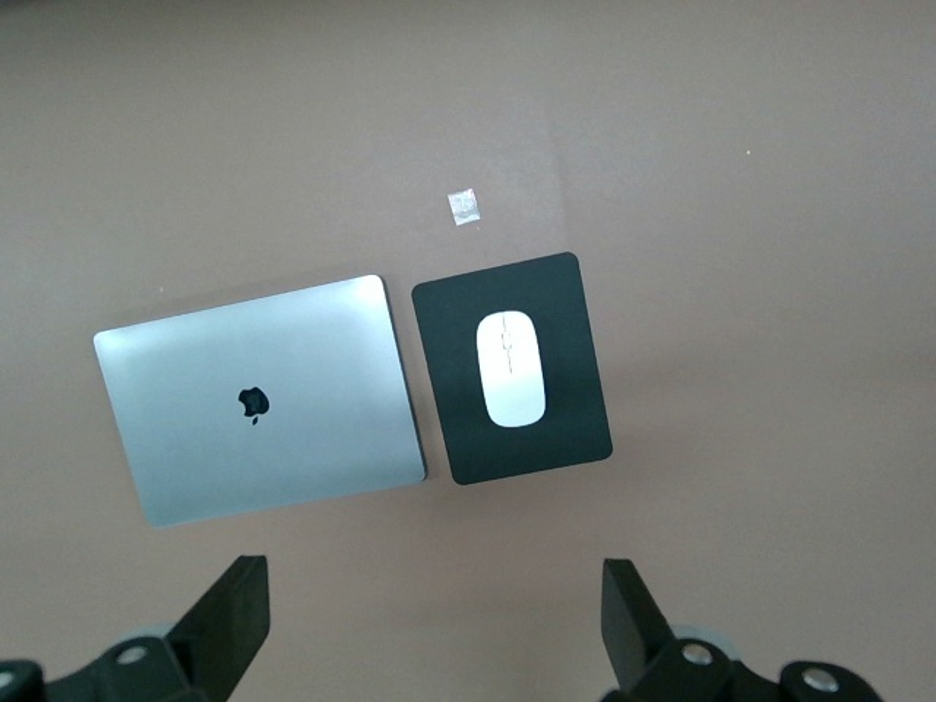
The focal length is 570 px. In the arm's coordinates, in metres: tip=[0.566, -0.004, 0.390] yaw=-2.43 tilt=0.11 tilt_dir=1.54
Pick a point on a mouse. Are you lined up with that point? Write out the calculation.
Mouse: pixel (512, 367)
Spot straight below the gripper: (492, 352)
Offset right in the image ≈ 0.020 m
Offset up in the image ≈ -0.015 m
Image right, in the arm's axes = (cos(yaw), sin(yaw)) = (cos(-2.43), sin(-2.43)) = (-0.757, -0.653)
Image up, in the arm's axes = (-sin(yaw), cos(yaw)) = (0.653, -0.757)
Move = offset right × image right + offset up × image up = 0.020 × (-0.757, -0.653) + (-0.015) × (0.653, -0.757) = (-0.025, -0.002) m
Goal = tip + move = (0.566, -0.004) + (-0.025, -0.002) = (0.541, -0.006) m
Length of the move = √((-0.025)² + (-0.002)²) = 0.025 m
Lined up (within 0.02 m)? 0.025 ≥ 0.02, so no
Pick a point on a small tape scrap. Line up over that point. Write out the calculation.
Small tape scrap: pixel (464, 206)
Spot straight below the gripper: (492, 352)
Offset right in the image ≈ -0.025 m
Offset up in the image ≈ 0.139 m
Image right, in the arm's axes = (cos(yaw), sin(yaw)) = (cos(-2.43), sin(-2.43)) = (-0.757, -0.653)
Image up, in the arm's axes = (-sin(yaw), cos(yaw)) = (0.653, -0.757)
Move = offset right × image right + offset up × image up = -0.025 × (-0.757, -0.653) + 0.139 × (0.653, -0.757) = (0.110, -0.089) m
Goal = tip + move = (0.566, -0.004) + (0.110, -0.089) = (0.676, -0.093) m
Length of the move = √(0.110² + (-0.089)²) = 0.141 m
Already lined up (within 0.02 m)? 0.141 ≥ 0.02, so no
